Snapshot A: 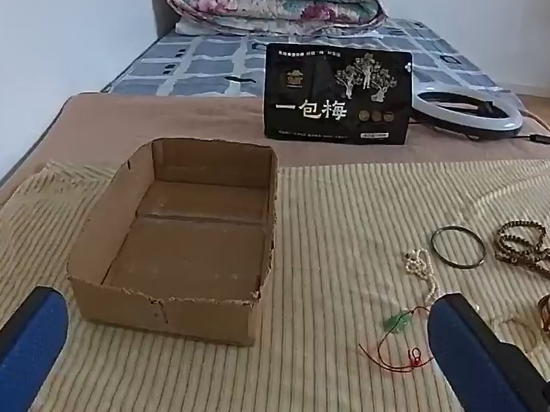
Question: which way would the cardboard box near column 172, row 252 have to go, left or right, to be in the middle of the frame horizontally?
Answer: right

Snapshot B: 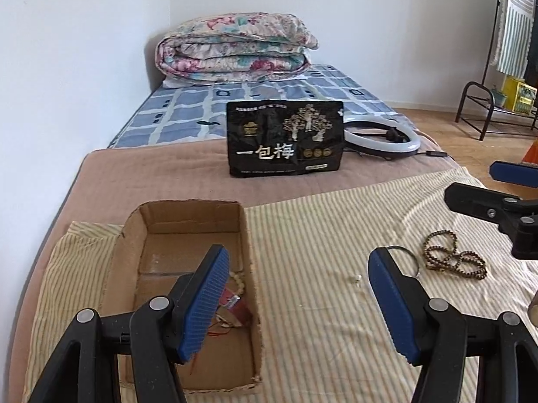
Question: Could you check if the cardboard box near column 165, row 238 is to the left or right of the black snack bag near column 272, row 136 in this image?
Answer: left

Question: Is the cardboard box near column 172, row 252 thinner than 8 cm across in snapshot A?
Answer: no

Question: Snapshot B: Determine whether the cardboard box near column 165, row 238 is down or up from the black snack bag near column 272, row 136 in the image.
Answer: down

